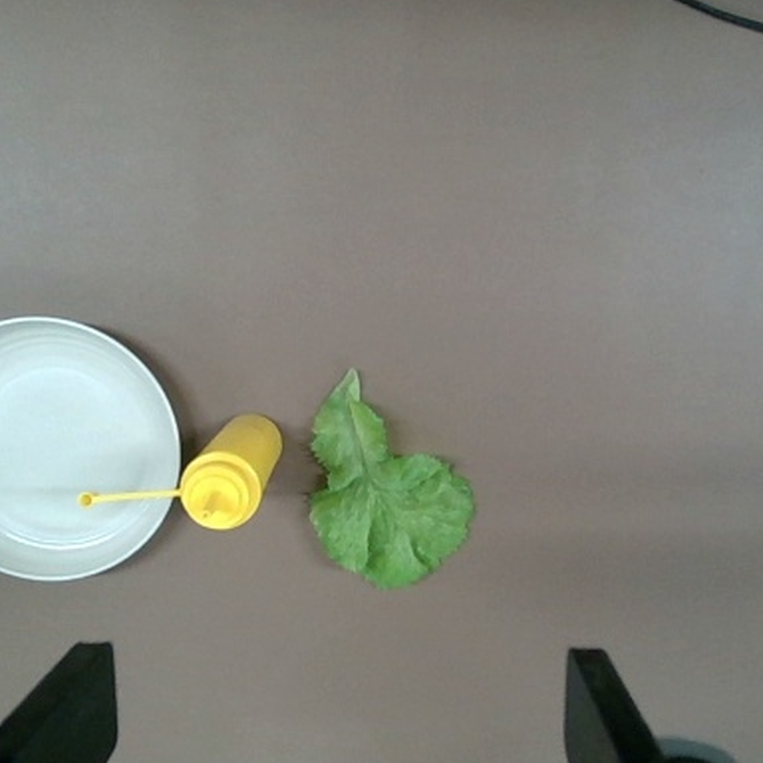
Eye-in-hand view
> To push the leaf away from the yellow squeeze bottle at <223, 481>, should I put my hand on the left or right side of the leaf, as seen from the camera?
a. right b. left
b
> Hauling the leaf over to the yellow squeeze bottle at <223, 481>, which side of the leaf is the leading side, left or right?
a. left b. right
a
